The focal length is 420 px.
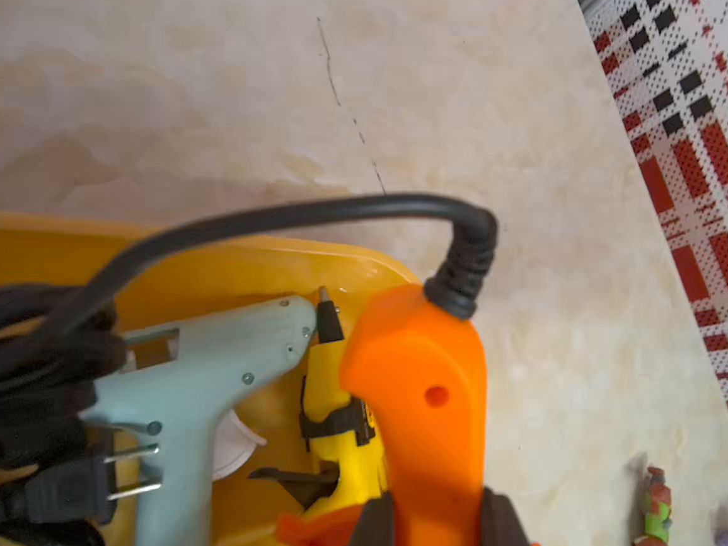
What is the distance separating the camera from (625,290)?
0.388 meters

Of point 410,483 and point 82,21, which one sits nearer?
point 410,483

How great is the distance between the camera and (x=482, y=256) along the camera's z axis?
6.6 cm

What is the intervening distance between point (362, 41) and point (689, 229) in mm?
454

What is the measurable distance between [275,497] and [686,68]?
1.937 feet

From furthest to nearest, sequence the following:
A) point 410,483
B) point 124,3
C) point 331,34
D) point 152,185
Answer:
point 331,34 → point 124,3 → point 152,185 → point 410,483

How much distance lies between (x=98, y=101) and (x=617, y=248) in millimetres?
426

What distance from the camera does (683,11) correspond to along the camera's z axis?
0.446 meters

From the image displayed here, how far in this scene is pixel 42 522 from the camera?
0.545 feet

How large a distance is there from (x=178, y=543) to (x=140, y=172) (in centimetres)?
16.2

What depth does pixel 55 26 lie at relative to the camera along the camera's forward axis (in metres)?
0.241

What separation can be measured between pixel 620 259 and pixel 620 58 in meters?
0.293

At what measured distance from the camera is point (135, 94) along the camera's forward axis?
0.247 meters

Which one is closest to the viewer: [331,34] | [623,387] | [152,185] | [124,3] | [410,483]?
[410,483]

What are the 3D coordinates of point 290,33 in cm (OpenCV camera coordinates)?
(-4.6, -15.0, 30.0)

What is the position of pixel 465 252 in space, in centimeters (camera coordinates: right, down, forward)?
(1.7, -0.3, 6.6)

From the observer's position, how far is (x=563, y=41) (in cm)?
45.4

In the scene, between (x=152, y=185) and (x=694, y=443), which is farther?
(x=694, y=443)

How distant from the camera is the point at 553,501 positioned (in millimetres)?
287

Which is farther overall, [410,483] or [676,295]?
[676,295]

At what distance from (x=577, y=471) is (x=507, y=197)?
21.3cm

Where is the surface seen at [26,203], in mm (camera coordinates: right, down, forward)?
(-146, -28, 215)

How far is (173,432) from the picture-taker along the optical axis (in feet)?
0.609
